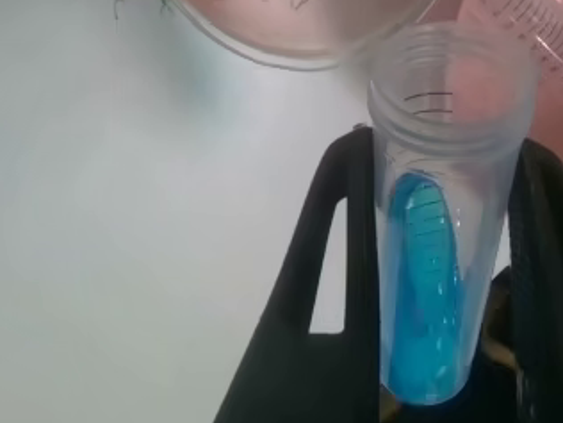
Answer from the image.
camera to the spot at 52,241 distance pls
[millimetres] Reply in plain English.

The distance between the lens and the spot at 52,241 is 258 mm.

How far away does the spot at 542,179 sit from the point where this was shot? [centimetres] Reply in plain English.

From the lens, the spot at 542,179 is about 10.0 cm away.

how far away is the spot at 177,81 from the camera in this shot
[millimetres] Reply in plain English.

Measured from the camera, the spot at 177,81 is 241 mm away.

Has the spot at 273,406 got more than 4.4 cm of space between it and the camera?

yes

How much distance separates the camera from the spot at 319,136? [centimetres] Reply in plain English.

The estimated depth of the spot at 319,136 from the camera is 27.6 cm.

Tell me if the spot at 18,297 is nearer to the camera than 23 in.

yes

